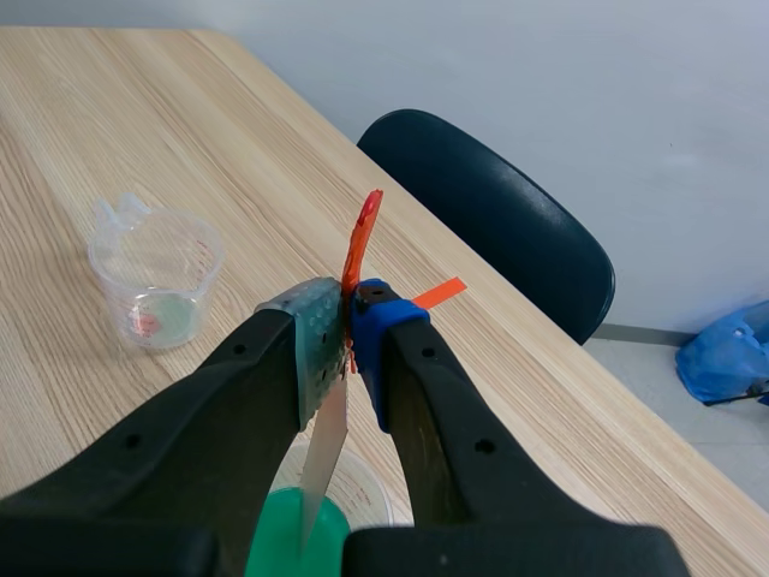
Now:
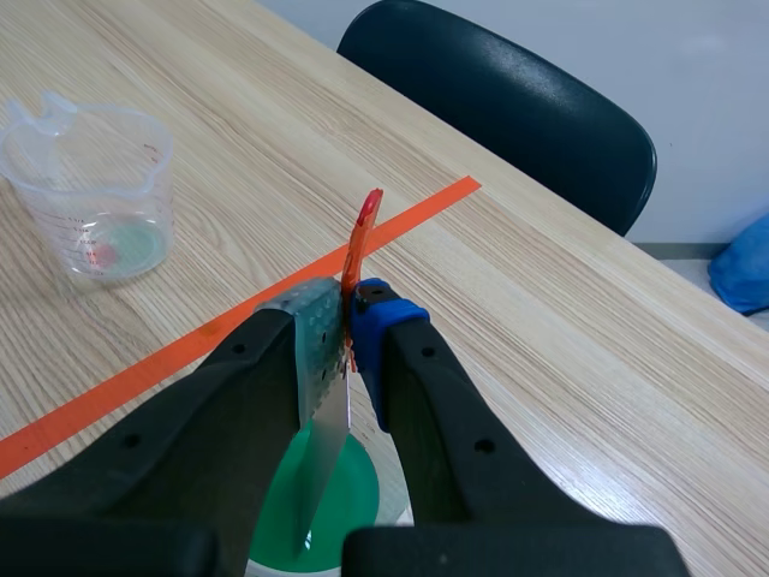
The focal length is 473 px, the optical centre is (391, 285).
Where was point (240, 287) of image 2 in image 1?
hidden
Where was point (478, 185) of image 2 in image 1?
[464, 287]
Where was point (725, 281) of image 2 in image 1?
[690, 370]
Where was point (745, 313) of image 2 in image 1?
[706, 402]
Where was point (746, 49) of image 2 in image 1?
[717, 171]
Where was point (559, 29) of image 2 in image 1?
[555, 134]
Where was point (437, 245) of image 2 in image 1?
hidden
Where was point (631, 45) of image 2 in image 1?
[617, 154]
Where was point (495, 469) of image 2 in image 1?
on the gripper
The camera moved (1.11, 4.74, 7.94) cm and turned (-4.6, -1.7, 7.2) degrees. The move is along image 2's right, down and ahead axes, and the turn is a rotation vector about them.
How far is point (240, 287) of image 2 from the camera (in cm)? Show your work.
Same point in image 1: hidden, so can't triangulate
Depth by eye ≈ 33.9 cm
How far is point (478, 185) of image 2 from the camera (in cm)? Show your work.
Same point in image 1: (464, 287)
Lens distortion: small
With the camera's turn undone = (464, 287) rotated by (4.6, 1.7, -7.2) degrees = (476, 239)
Shift in y = 239 − 185 = 54 px
Pixels from centre = 239 − 285 = -46 px
Depth = (focal length × move down − pixels from centre × move ahead) / shift = (473 × 4.74 − (-46) × 7.94) / 54 = (2242.02 − (-365.24)) / 54 = 2607.26 / 54 = 48.3 cm
